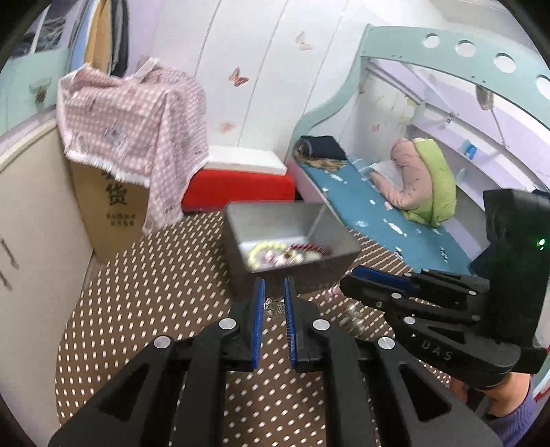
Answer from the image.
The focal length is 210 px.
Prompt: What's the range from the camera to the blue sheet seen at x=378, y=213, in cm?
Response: 116.7 cm

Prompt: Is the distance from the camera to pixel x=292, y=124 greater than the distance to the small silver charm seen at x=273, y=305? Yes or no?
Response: yes

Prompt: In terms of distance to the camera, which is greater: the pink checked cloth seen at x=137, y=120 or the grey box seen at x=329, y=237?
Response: the pink checked cloth

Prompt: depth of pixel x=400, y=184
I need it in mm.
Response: 1319 mm

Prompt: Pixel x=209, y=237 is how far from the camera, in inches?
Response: 11.0 in

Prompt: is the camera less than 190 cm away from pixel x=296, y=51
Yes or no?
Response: yes

